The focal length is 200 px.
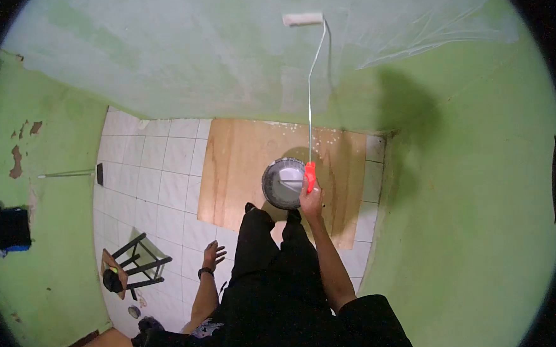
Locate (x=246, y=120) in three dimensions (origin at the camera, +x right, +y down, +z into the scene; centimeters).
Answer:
(-23.2, -40.5, 142.3)

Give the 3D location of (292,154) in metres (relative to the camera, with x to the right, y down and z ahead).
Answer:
(0.108, -0.138, 1.426)

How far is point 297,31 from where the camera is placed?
48.1 centimetres

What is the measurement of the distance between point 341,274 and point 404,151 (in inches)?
37.18

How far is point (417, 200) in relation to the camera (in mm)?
825

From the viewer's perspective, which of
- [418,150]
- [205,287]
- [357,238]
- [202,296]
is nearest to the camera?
[202,296]

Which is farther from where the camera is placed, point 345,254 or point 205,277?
point 345,254

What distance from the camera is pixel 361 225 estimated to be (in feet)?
4.220

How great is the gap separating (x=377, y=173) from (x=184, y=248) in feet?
5.410

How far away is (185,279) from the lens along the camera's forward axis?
1395 mm

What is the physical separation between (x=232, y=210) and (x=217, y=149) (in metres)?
0.482

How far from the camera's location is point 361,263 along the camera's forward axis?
1.282m

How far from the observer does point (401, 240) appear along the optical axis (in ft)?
2.881

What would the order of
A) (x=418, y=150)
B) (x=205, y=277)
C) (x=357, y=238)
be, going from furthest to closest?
(x=357, y=238) > (x=418, y=150) > (x=205, y=277)

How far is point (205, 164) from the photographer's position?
146.9cm

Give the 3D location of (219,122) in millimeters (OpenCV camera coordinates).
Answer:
(-467, -410, 1482)

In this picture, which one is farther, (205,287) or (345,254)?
(345,254)

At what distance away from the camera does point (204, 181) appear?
1.460 metres

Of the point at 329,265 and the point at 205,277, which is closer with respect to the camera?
the point at 329,265

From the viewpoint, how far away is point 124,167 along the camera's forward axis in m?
1.534

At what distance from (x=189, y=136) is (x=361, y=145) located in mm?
1370

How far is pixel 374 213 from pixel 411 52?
3.755 ft

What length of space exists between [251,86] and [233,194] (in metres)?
0.832
